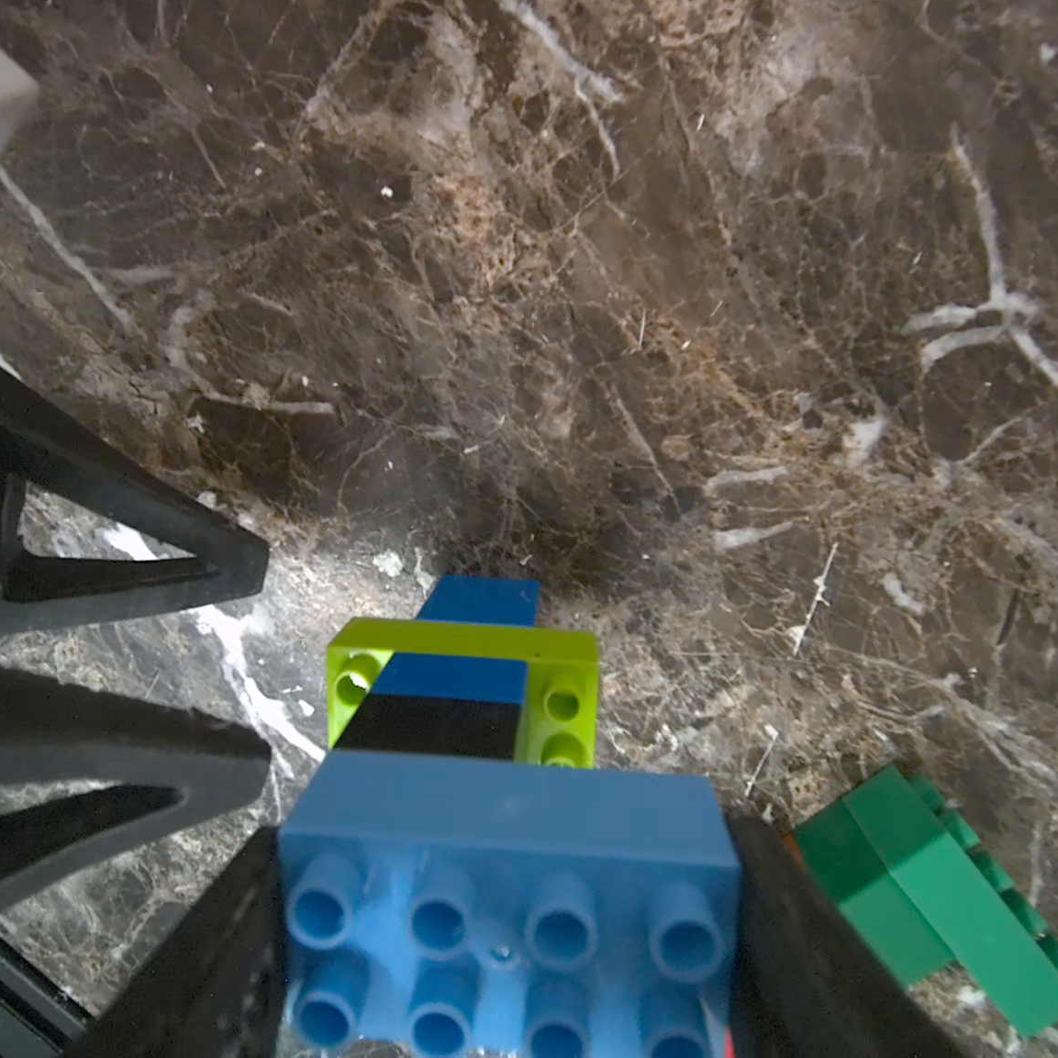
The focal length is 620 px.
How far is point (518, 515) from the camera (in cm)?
19.5
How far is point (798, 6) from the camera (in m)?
0.164
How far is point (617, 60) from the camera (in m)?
0.170
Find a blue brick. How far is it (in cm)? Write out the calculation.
Location: (515, 903)
Edge pixels: (287, 895), (736, 931)
Span in the image = sqrt((736 - 287)^2 + (931 - 895)^2) = 450 px
Real span: about 6.0 cm
Distance = focal length * real span / span in the image = 620 * 6.0 / 450 = 8.3 cm
